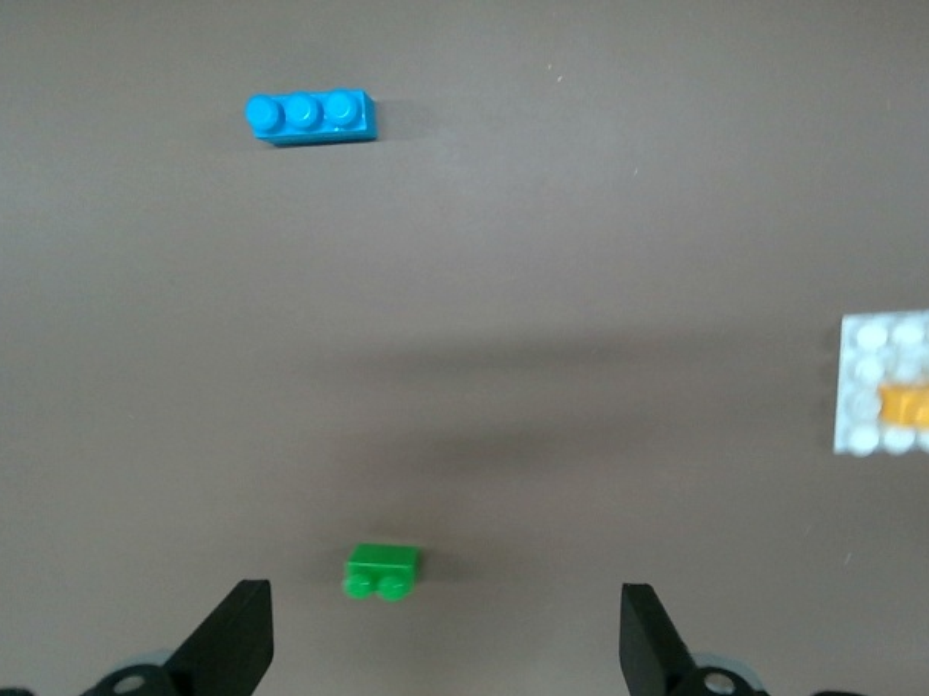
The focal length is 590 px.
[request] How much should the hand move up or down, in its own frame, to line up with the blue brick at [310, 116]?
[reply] The gripper should go 236 mm up.
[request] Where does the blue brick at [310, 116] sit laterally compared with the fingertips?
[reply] Probably 127 mm left.
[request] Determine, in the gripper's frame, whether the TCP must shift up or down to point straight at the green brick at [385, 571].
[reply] Move down.
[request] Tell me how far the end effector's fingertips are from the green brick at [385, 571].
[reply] 432 mm, roughly.
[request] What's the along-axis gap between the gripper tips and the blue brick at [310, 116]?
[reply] Looks like 319 mm.
